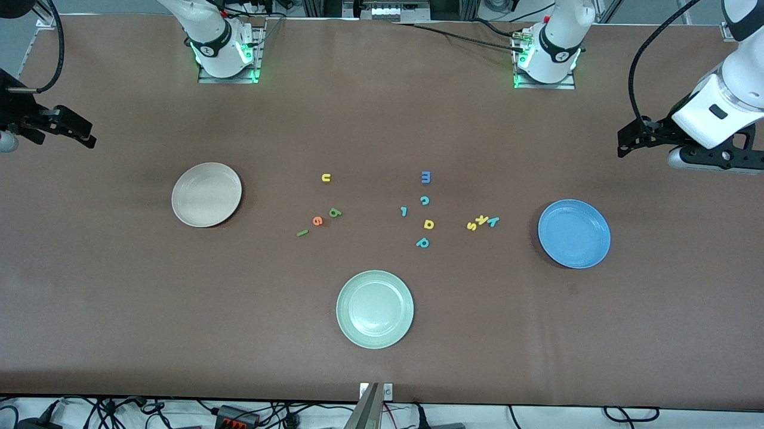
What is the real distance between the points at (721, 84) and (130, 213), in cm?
132.6
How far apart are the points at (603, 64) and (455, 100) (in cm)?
51.7
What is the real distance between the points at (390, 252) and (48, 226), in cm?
97.6
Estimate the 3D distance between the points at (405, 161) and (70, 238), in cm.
97.5
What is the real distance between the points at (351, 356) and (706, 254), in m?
1.011
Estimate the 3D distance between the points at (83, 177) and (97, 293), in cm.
36.1
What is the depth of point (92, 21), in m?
1.339
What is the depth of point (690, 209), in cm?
112.1
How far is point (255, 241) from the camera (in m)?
1.092
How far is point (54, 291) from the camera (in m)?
1.045
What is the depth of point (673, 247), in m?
1.085
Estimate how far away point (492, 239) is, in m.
1.092
